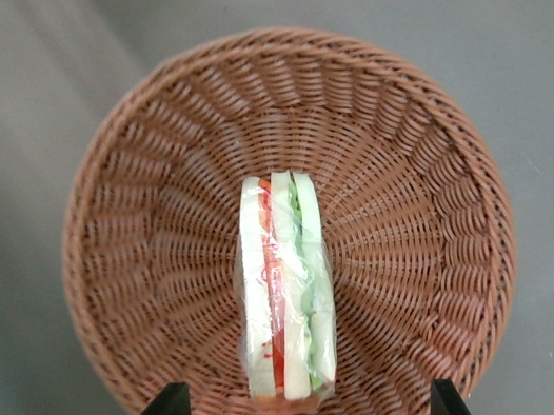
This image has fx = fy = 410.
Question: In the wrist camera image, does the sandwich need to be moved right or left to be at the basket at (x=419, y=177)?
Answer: right

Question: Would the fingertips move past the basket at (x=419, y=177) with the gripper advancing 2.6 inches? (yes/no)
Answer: no

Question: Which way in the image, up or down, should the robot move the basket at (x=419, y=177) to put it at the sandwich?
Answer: down

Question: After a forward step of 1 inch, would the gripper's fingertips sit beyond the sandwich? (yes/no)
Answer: no

